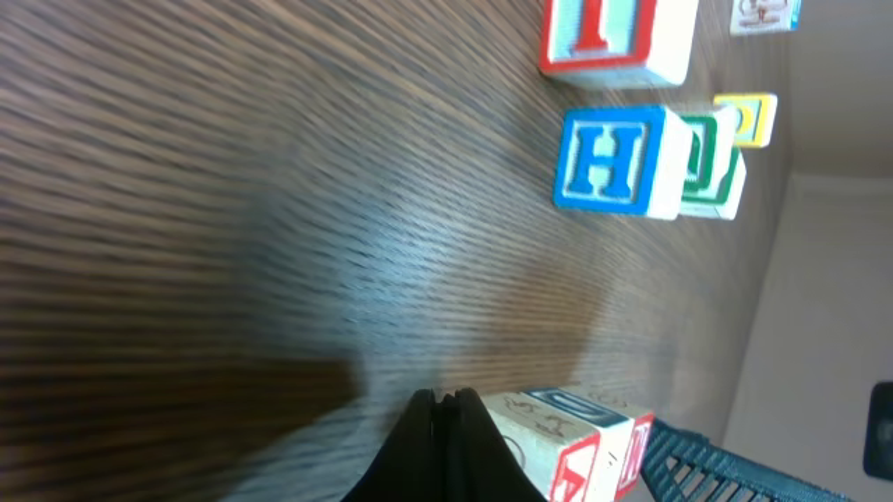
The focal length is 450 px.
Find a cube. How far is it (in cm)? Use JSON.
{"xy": [616, 41], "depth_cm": 10.8}
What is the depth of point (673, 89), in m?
0.210
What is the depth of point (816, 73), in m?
0.509
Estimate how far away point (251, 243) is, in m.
0.072
